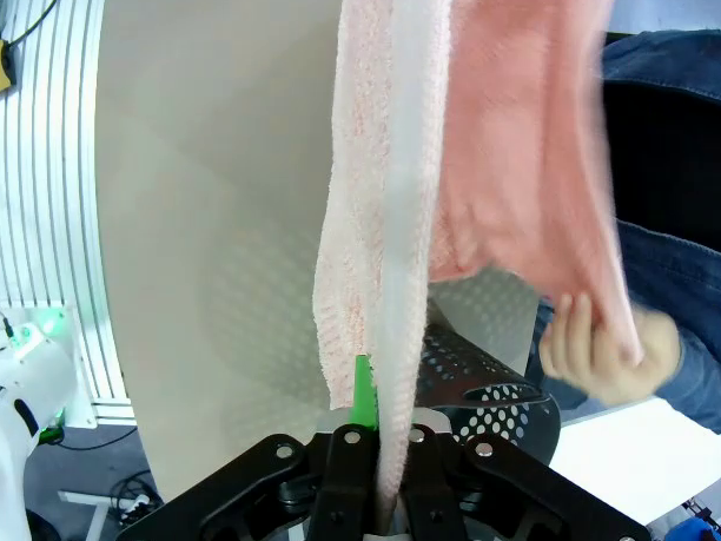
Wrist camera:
(1) In this picture, how far from the camera is pixel (88, 19)? No need to be exact. Answer in a sentence.
Solution: In this image, the depth of pixel (88, 19) is roughly 48 cm.
(2) Okay, pixel (645, 63) versus pixel (91, 468): which one's closer to the camera? Answer in a sentence.
Solution: Of pixel (645, 63) and pixel (91, 468), the camera is closer to pixel (645, 63).
(3) how far is it pixel (209, 448) to pixel (259, 66)
No need to be exact. Answer in a sentence.
Solution: Going straight from pixel (209, 448) to pixel (259, 66) covers 52 cm.
(4) Is the separation between pixel (209, 448) and the camera under 70 cm?
Solution: yes
(5) Depth ordering question: pixel (161, 329) in front of pixel (87, 515) relative to the camera?
Solution: yes
